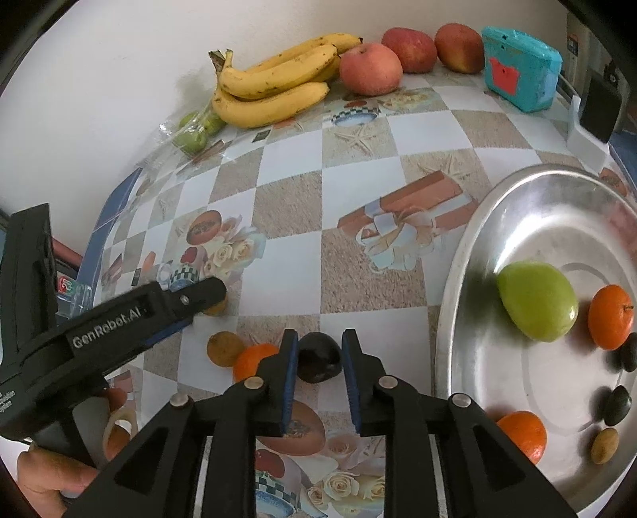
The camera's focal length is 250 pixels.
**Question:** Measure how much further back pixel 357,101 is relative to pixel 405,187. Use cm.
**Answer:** Pixel 357,101 is 6.1 cm farther back.

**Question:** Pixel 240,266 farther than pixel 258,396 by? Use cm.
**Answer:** by 12.3 cm

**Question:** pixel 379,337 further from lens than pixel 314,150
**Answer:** no

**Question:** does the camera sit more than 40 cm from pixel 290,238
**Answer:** no

